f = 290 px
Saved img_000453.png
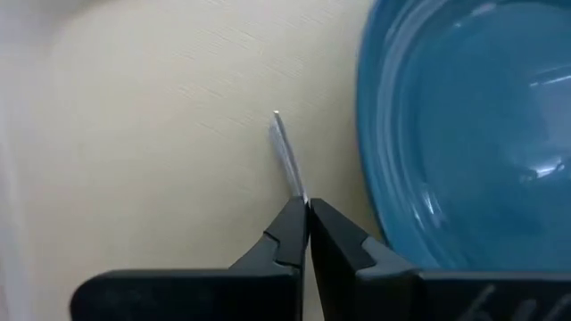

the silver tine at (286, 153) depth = 0.135 meters
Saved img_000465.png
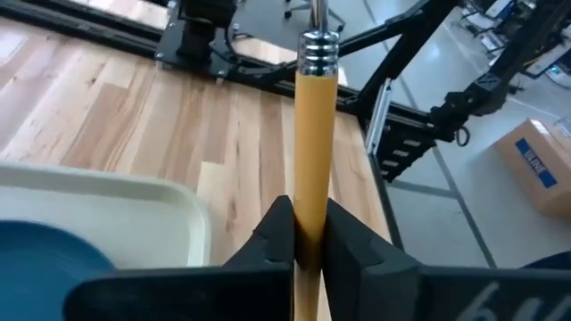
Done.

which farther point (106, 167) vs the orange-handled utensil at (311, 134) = point (106, 167)
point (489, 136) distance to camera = 2.965 meters
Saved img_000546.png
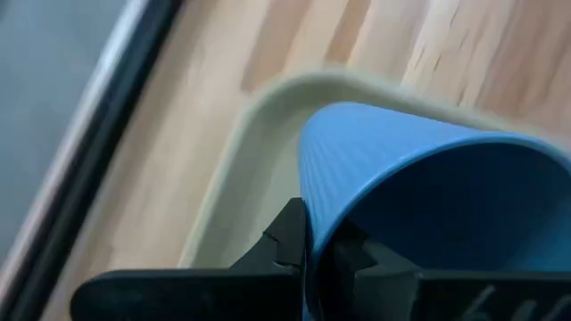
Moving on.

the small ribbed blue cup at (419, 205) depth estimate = 0.136 meters
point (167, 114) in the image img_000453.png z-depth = 0.132 meters
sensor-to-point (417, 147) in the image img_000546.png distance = 0.071 meters
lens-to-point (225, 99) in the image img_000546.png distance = 0.249 meters
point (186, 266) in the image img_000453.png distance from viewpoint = 0.121 meters
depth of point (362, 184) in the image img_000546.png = 0.070 meters
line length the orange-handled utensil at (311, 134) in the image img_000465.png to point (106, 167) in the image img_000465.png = 0.376 meters
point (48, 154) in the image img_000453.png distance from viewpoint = 0.121 meters
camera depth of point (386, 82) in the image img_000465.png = 0.578 meters
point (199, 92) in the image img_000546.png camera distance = 0.255 meters
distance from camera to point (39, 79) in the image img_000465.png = 0.410 meters
